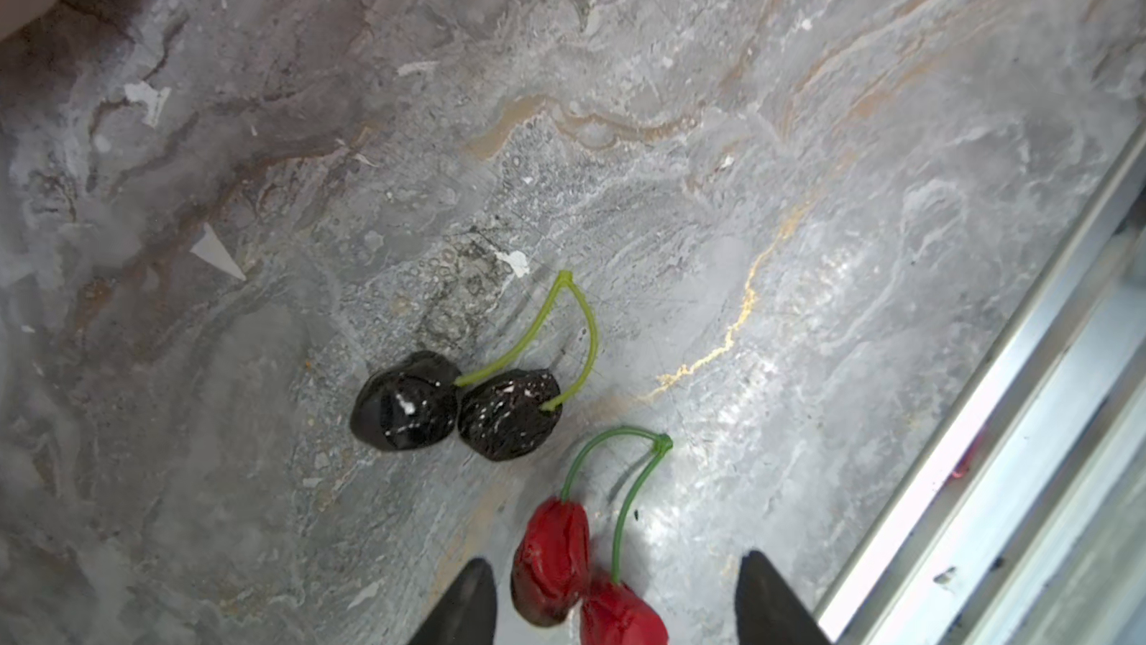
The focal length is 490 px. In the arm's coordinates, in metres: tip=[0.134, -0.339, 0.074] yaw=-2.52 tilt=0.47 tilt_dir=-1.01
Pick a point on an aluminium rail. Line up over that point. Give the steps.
Aluminium rail: at (1058, 459)
Going straight down, the gripper lands at: (604, 474)
Offset right in the picture ~ 0.157 m
Offset up in the picture ~ 0.002 m
Picture right, in the arm's axes = (cos(yaw), sin(yaw)) = (cos(-2.52), sin(-2.52)) = (-0.813, -0.582)
Picture up, in the arm's axes = (-sin(yaw), cos(yaw)) = (0.582, -0.813)
Move = offset right * picture right + offset up * picture up = 0.157 * (-0.813, -0.582) + 0.002 * (0.582, -0.813) = (-0.126, -0.093) m
Goal = tip + move = (0.134, -0.339) + (-0.126, -0.093) = (0.008, -0.432) m
Distance to move = sqrt((-0.126)**2 + (-0.093)**2) = 0.157 m
Lined up already (within 0.02 m)? 0.157 >= 0.02, so no
